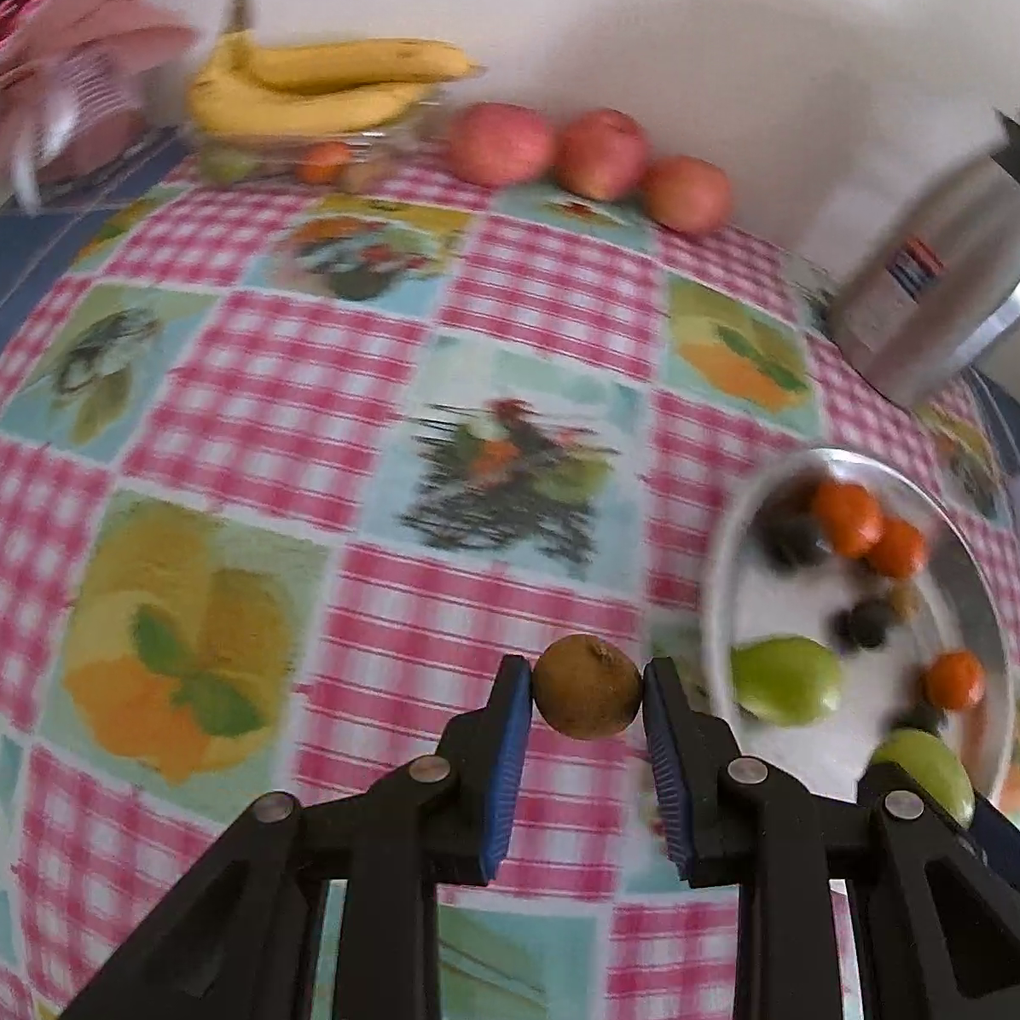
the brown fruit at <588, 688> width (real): 0.026 m
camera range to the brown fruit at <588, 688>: 0.114 m
